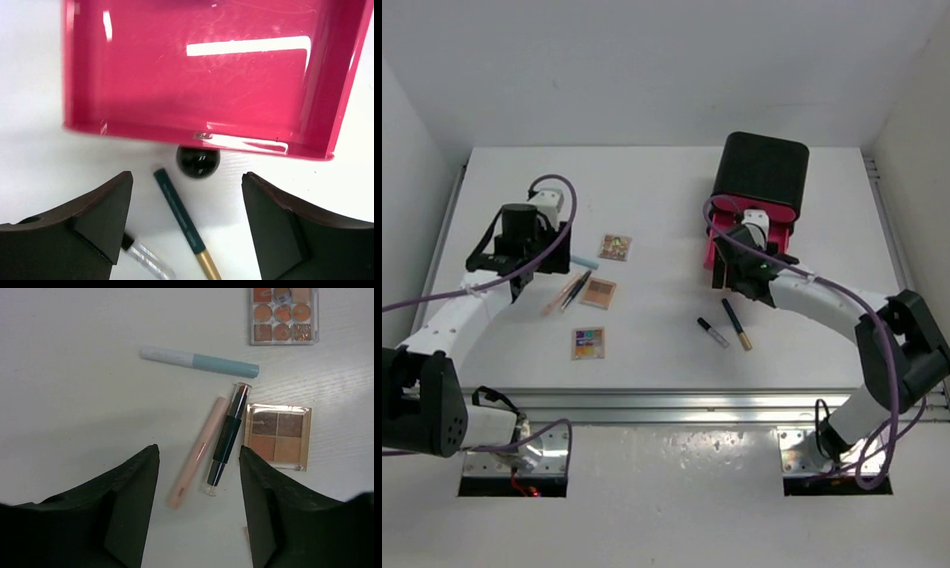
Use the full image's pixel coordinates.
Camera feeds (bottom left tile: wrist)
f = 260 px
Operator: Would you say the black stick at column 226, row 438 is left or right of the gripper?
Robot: right
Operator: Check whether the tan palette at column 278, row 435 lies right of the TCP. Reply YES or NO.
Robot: YES
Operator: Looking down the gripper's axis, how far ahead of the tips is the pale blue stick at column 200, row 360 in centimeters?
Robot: 13.9 cm
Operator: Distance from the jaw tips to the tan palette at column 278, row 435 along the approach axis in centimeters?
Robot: 8.0 cm
